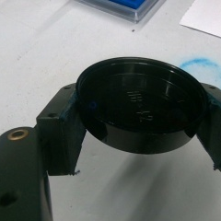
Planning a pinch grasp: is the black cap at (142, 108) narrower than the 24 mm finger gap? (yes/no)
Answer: No
